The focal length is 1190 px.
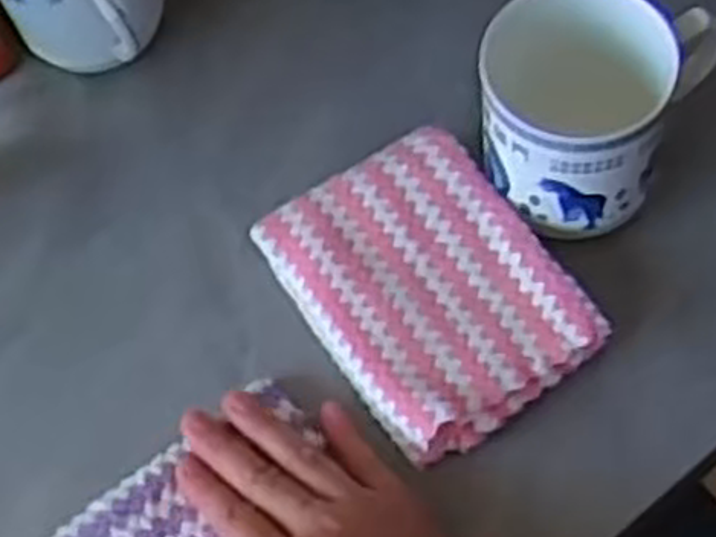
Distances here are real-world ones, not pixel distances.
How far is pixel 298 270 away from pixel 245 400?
0.065m

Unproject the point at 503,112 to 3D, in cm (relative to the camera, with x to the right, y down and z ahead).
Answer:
(6.3, -6.7, 51.2)

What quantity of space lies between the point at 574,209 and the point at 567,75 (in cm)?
6.5

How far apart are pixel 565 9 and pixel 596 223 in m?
0.102

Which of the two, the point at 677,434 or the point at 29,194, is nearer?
the point at 677,434

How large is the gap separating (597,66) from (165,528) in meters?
0.274

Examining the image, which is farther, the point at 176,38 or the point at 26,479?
the point at 176,38

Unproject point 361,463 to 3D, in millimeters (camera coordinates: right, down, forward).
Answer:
(2, 86, 527)

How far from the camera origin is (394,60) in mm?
627

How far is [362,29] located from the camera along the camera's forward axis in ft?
2.090

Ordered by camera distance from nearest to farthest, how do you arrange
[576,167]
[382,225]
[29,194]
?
[576,167] < [382,225] < [29,194]

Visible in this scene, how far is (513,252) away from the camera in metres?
0.545

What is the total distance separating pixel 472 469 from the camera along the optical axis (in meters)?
0.527

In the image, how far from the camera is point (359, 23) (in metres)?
0.638

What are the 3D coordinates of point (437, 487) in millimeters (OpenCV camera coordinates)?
(35, 97, 522)

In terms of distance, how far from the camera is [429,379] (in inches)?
20.53

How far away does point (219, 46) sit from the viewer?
64.3 cm

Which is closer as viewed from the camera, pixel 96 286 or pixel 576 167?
pixel 576 167

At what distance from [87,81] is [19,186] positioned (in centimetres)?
7.0

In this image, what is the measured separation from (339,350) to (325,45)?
18.2 cm

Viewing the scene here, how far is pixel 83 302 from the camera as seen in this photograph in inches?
23.36

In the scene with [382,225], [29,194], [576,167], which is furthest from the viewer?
[29,194]

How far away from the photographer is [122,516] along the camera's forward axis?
530mm
